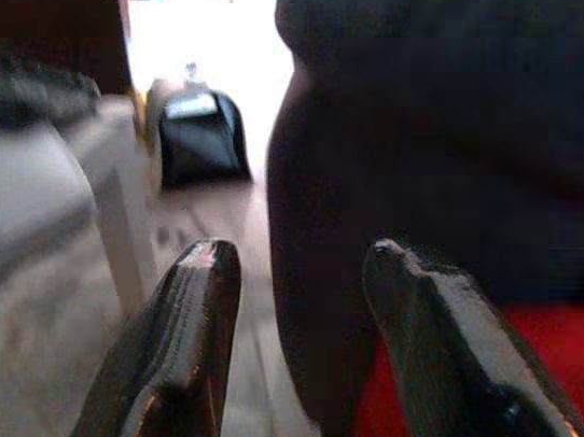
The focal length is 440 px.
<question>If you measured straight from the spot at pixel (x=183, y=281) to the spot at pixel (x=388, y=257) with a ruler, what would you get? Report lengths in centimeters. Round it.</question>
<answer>That's roughly 4 centimeters.</answer>
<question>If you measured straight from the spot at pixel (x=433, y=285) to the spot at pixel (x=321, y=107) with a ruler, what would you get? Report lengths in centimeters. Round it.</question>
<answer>That's roughly 19 centimeters.</answer>
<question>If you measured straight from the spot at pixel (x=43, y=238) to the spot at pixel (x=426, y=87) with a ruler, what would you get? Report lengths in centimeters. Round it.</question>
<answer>That's roughly 27 centimeters.</answer>
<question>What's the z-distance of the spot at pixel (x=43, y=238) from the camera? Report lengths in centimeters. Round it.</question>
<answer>31 centimeters from the camera.</answer>
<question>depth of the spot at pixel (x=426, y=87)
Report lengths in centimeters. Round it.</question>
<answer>I'd say 21 centimeters.</answer>
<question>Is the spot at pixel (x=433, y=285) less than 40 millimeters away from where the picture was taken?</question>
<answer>No.</answer>
